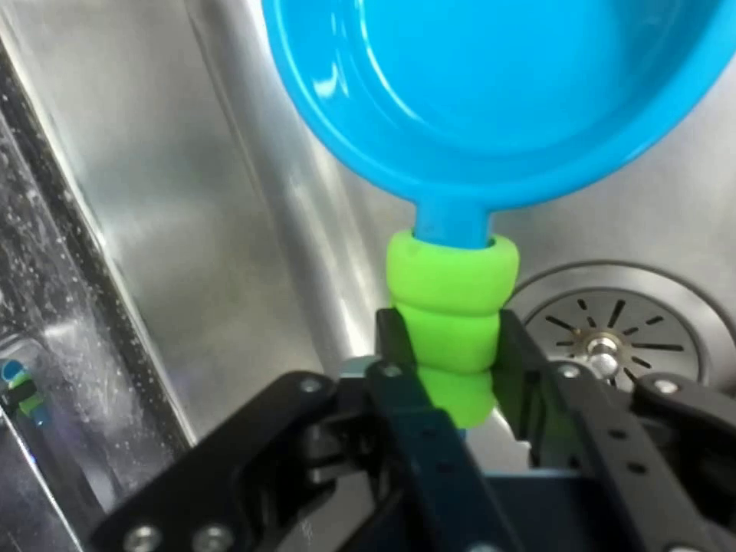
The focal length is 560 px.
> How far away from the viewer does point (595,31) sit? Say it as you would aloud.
Sixteen centimetres.
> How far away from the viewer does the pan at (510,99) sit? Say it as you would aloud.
Seventeen centimetres.
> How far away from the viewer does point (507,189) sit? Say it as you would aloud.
Fifteen centimetres.
